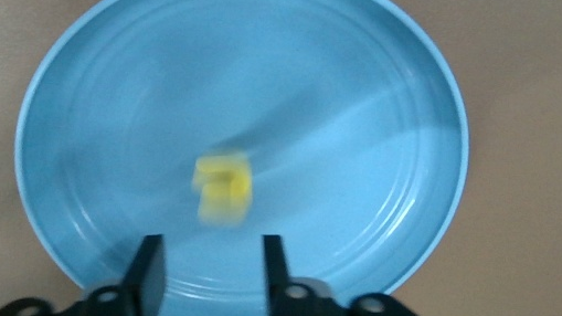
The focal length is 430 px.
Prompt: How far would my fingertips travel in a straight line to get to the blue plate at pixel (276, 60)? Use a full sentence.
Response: The blue plate sits 0.085 meters from the gripper's fingertips.

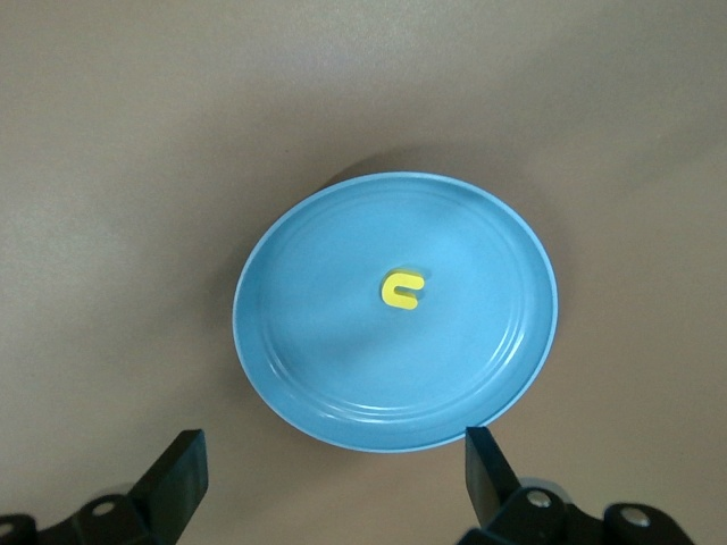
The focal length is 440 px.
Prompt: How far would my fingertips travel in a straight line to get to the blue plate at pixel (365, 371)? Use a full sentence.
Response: The blue plate sits 0.140 meters from the gripper's fingertips.

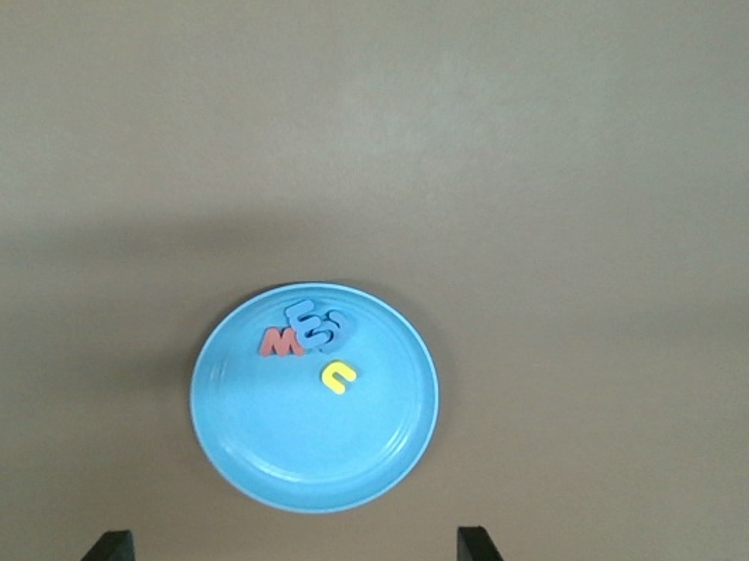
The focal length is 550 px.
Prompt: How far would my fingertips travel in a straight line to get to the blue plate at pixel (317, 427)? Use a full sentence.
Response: The blue plate sits 0.305 meters from the gripper's fingertips.

